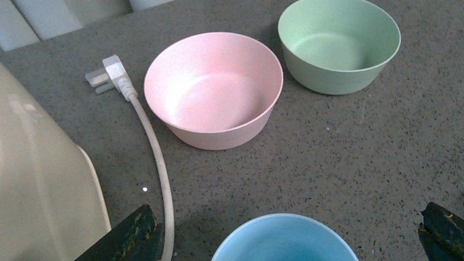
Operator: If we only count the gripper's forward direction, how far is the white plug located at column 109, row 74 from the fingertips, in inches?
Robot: Approximately 8.8 inches.
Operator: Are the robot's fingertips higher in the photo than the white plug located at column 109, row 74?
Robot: No.
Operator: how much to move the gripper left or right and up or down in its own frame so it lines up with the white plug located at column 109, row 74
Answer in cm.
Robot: Left by 14.9 centimeters; down by 3.1 centimeters.
